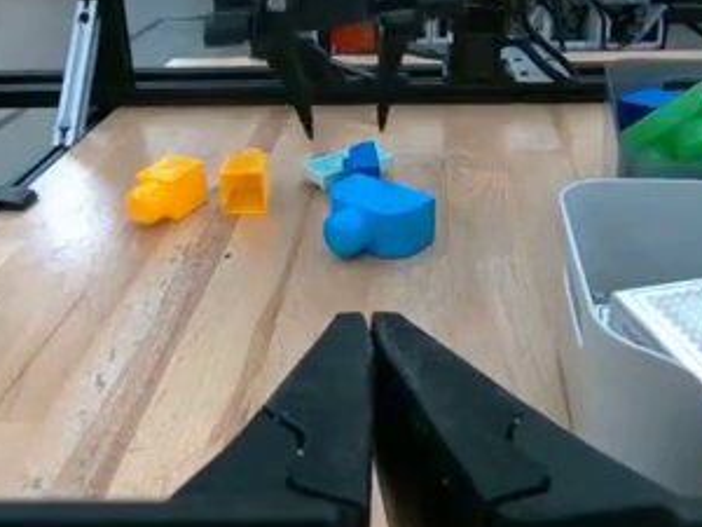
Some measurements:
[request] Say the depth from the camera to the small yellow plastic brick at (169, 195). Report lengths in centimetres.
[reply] The depth is 52.4 centimetres.
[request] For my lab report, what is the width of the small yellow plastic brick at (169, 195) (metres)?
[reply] Looks like 0.054 metres.
